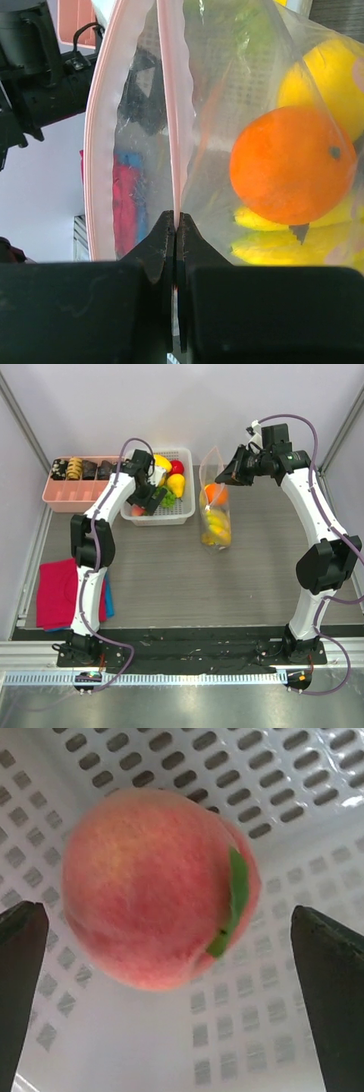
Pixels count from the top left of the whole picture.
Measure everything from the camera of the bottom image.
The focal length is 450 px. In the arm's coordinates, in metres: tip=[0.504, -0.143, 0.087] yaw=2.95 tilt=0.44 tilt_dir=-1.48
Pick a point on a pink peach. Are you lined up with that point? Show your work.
Pink peach: pixel (157, 887)
Going straight down, the gripper lands at: (167, 910)
Error right in the image ≈ -0.002 m
Error up in the image ≈ 0.014 m
Image right, in the arm's axes = (cos(yaw), sin(yaw)) = (cos(2.95), sin(2.95)) = (-0.982, 0.190)
Image up, in the arm's axes = (-sin(yaw), cos(yaw)) = (-0.190, -0.982)
Move = error right × image right + error up × image up = -0.002 × (-0.982, 0.190) + 0.014 × (-0.190, -0.982) = (-0.001, -0.014) m
New position = tip + move = (0.504, -0.143) + (-0.001, -0.014) = (0.503, -0.157) m
Distance to move = √((-0.001)² + (-0.014)²) = 0.014 m
Lined up (within 0.02 m)? 0.014 < 0.02, so yes
